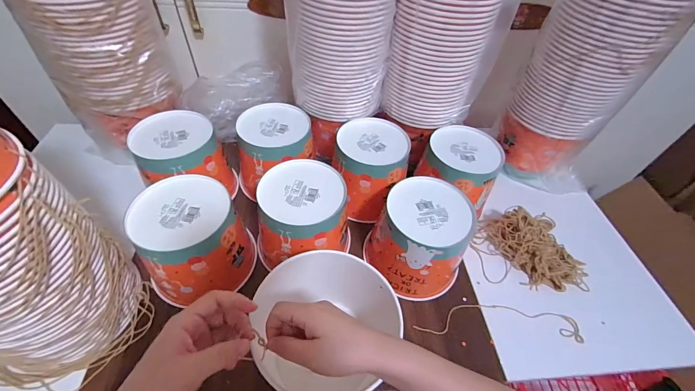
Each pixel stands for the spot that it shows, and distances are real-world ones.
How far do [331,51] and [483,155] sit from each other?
1.028 ft

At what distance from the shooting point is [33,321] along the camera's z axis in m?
0.325

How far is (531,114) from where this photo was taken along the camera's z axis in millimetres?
587

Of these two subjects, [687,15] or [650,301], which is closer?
[687,15]

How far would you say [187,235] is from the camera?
1.307 feet

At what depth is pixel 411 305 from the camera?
0.493 meters

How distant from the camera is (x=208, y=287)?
440mm

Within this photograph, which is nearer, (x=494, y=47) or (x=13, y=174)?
(x=13, y=174)

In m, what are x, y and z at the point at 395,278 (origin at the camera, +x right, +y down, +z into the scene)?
(0.075, 0.131, 0.484)

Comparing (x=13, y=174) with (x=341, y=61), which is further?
(x=341, y=61)

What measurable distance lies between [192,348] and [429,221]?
0.326m

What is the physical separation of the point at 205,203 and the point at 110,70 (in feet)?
0.949

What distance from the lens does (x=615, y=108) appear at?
54.0 centimetres

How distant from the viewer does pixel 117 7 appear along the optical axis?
459 mm

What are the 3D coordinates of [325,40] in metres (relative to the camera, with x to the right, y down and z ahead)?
(-0.033, -0.235, 0.468)

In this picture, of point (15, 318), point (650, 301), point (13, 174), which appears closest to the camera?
point (13, 174)

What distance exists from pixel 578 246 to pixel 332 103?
667 millimetres

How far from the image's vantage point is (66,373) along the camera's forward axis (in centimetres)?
39.3

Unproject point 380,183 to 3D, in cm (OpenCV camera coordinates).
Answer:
(5.7, -2.1, 53.2)

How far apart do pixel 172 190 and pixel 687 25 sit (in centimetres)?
76.2

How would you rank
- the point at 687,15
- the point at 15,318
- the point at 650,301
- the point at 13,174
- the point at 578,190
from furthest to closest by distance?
1. the point at 578,190
2. the point at 650,301
3. the point at 687,15
4. the point at 15,318
5. the point at 13,174

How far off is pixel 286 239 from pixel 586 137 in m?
0.592

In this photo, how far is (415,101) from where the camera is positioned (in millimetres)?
558
